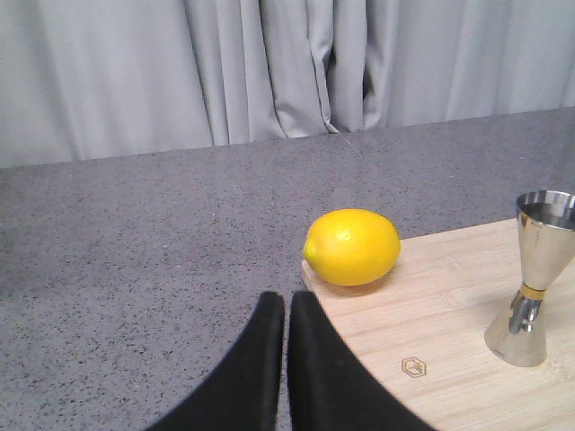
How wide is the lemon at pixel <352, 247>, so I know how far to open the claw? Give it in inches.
3.2 inches
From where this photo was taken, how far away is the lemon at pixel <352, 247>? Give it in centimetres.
34.3 centimetres
